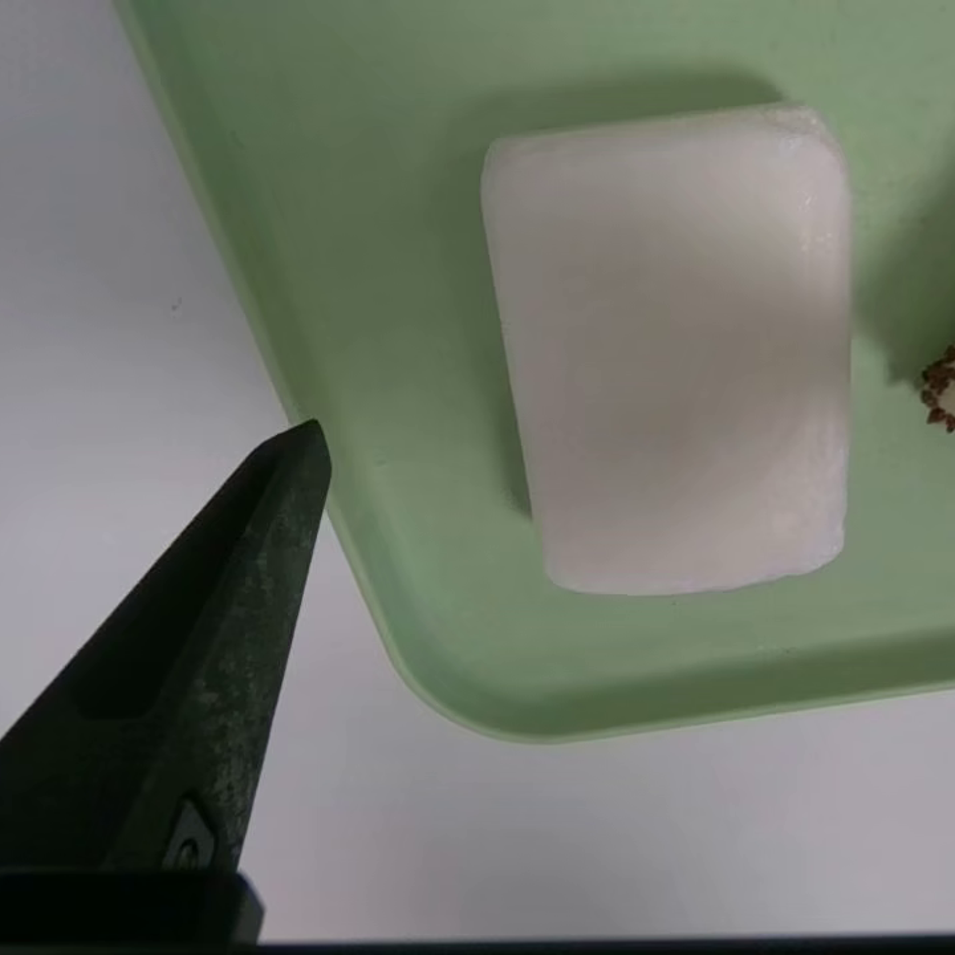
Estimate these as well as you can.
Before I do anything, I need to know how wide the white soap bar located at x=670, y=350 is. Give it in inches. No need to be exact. about 2 in
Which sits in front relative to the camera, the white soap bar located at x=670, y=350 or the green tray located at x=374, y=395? the white soap bar
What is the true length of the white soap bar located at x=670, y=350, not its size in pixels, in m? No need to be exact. about 0.08 m
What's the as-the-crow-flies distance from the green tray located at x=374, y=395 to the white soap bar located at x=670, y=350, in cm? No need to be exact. about 7 cm
